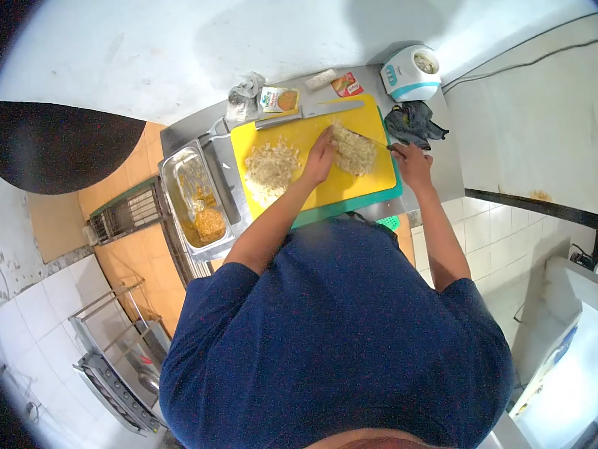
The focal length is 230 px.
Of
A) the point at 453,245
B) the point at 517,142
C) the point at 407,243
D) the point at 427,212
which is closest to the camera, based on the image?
the point at 453,245

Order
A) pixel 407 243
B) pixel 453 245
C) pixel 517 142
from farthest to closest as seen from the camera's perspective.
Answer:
pixel 407 243
pixel 517 142
pixel 453 245

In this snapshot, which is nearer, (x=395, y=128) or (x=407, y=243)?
(x=395, y=128)

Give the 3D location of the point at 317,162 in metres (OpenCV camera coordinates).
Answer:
(0.044, -0.148, 0.535)

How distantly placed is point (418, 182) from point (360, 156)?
0.19 m

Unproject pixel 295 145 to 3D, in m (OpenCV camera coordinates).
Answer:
(-0.013, -0.228, 0.635)

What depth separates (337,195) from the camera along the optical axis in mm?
653

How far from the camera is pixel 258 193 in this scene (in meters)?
0.66

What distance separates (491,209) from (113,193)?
127.49 inches

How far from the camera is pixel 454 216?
55.33 inches

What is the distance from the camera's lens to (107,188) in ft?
4.90

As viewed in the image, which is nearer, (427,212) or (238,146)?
(427,212)

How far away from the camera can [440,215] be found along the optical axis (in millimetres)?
460

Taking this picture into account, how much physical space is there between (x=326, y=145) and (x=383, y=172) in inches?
7.91

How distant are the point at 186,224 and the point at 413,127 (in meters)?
0.78

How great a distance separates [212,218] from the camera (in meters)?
0.70

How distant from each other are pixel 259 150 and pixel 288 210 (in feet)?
0.83

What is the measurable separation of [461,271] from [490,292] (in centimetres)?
177.2

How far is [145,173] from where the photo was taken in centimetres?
145.5

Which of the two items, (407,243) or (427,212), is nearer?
(427,212)

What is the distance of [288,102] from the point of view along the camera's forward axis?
0.62 metres

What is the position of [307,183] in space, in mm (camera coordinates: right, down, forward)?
(20, -94, 527)

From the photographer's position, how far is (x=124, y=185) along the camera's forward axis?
1482 millimetres
